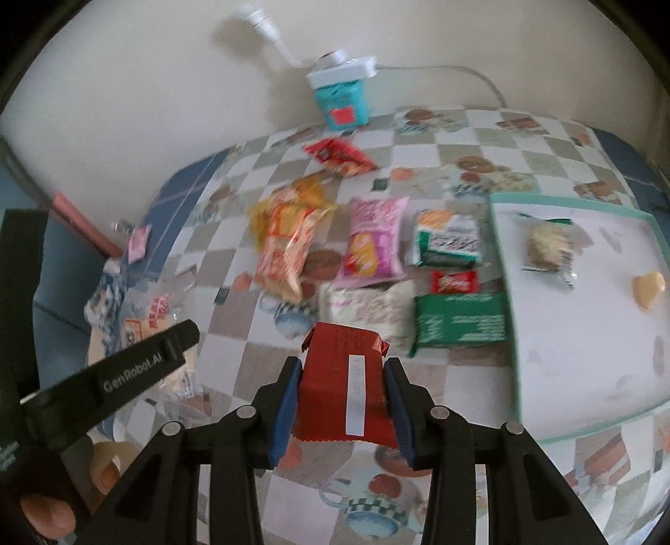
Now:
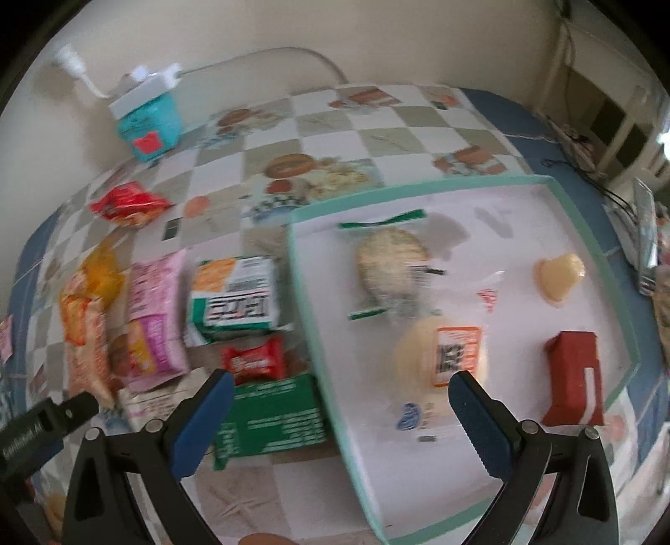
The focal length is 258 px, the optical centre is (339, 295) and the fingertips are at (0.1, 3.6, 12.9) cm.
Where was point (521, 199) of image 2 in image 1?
[629, 228]
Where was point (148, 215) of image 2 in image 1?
[358, 168]
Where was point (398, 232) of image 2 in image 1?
[556, 226]
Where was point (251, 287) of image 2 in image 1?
[464, 232]
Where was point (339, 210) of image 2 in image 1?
[519, 202]
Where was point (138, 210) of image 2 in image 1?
[354, 161]
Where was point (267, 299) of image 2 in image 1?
[476, 242]
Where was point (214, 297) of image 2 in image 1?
[436, 232]
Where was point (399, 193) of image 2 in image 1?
[556, 201]
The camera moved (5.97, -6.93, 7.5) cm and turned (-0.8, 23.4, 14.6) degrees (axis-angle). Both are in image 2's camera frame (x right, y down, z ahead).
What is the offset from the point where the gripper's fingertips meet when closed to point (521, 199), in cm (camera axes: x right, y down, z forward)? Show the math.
In image 1: (629, 228)
Lens distortion: too large to triangulate
Depth ≈ 21.0 cm
Right of the camera ≈ 19.4 cm
Down from the camera ≈ -10.2 cm
From the fingertips = (right, down, depth) - fingertips = (19.4, -10.2, 21.0) - (0.1, 3.6, 12.9) = (19.3, -13.8, 8.1) cm
Between the fingers? no
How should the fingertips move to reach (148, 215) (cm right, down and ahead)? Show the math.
In image 1: (358, 168)
Lens distortion: too large to triangulate
Depth ≈ 20.2 cm
Right of the camera ≈ -19.7 cm
Down from the camera ≈ -8.2 cm
From the fingertips = (right, down, depth) - fingertips = (-19.7, -8.2, 20.2) - (0.1, 3.6, 12.9) = (-19.8, -11.8, 7.3) cm
Between the fingers? no
